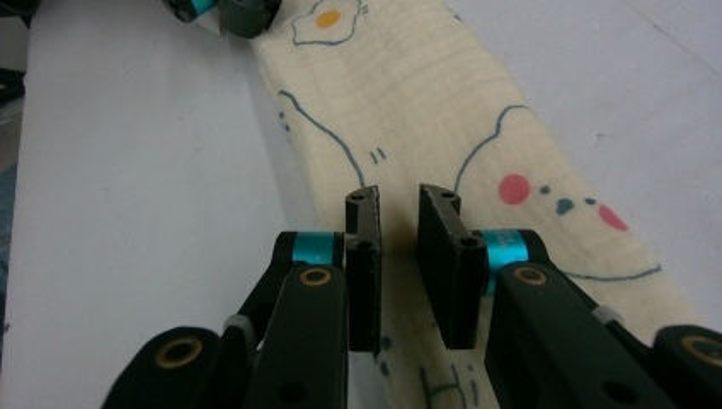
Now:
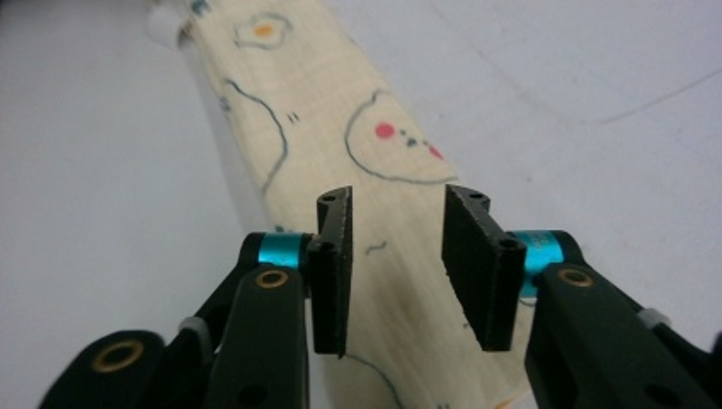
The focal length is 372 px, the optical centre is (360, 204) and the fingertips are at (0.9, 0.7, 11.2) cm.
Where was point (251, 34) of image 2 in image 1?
[311, 26]
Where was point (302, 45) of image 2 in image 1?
[382, 34]
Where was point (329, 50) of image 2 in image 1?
[423, 39]
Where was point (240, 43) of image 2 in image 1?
[299, 40]
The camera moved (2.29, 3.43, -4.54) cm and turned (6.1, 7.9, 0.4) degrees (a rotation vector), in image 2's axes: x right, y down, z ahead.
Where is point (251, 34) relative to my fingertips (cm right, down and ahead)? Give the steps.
Same point in image 1: (311, 26)
Lens distortion: small
Without the rotation = (311, 26) rotated by (-6.1, -7.9, -0.4) degrees = (260, 69)
Disparity in y = 69 - 34 = 35 px
Pixels from centre = 69 - 204 = -135 px
Depth = (focal length * move down - pixels from centre * move ahead) / disparity = (372 * 3.43 - (-135) * (-4.54)) / 35 = (1275.96 - 612.9) / 35 = 663.06 / 35 = 18.9 cm
Right of the camera = (x - centre x) * depth / focal length = (251 - 360) * 18.9 / 372 = -5.5 cm
Down from the camera = (y - centre y) * depth / focal length = (34 - 204) * 18.9 / 372 = -8.6 cm
From the fingertips = (right, down, depth) - fingertips = (-5.5, -8.6, 18.9) - (0.9, 0.7, 11.2) = (-6.4, -9.3, 7.7) cm
Is that point where the fingertips would close? no
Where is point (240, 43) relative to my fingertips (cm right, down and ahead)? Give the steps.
Same point in image 1: (299, 40)
Lens distortion: small
Without the rotation = (299, 40) rotated by (-6.1, -7.9, -0.4) degrees = (247, 82)
Disparity in y = 82 - 43 = 39 px
Pixels from centre = 82 - 204 = -122 px
Depth = (focal length * move down - pixels from centre * move ahead) / disparity = (372 * 3.43 - (-122) * (-4.54)) / 39 = (1275.96 - 553.88) / 39 = 722.08 / 39 = 18.5 cm
Right of the camera = (x - centre x) * depth / focal length = (240 - 360) * 18.5 / 372 = -6.0 cm
Down from the camera = (y - centre y) * depth / focal length = (43 - 204) * 18.5 / 372 = -8.0 cm
From the fingertips = (right, down, depth) - fingertips = (-6.0, -8.0, 18.5) - (0.9, 0.7, 11.2) = (-6.9, -8.7, 7.3) cm
Is that point where the fingertips would close? no
